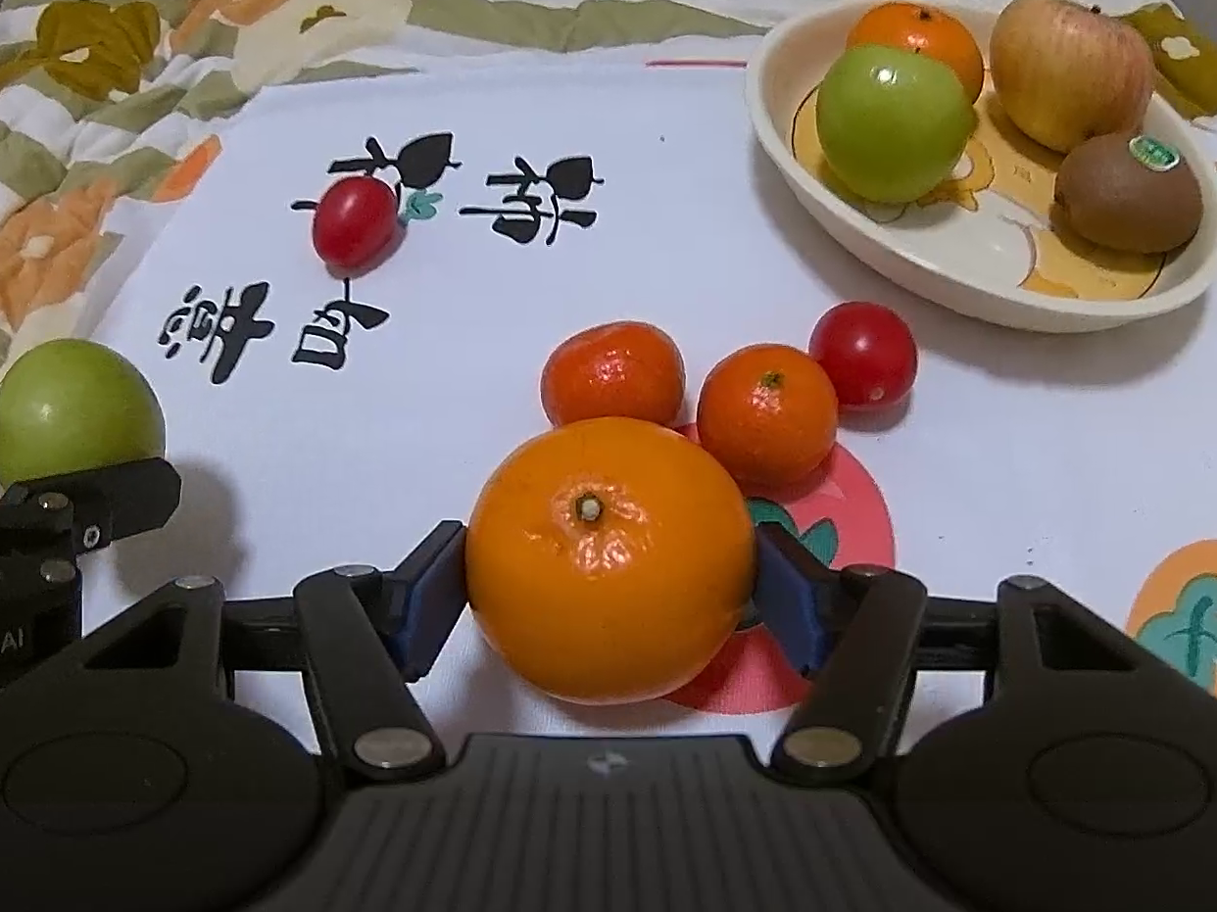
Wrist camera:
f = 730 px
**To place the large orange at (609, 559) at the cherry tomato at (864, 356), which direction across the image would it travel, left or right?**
Right

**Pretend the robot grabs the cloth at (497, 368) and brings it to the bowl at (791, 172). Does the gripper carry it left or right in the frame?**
Right

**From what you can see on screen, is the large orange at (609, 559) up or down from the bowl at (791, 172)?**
Down

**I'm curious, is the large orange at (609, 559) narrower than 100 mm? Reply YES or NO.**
YES

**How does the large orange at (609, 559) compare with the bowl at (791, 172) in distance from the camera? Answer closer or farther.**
Closer

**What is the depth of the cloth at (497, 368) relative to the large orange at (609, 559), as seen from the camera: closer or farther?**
Farther

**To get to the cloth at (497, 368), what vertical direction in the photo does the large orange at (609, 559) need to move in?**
Up

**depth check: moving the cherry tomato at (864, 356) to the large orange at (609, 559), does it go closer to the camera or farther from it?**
Closer

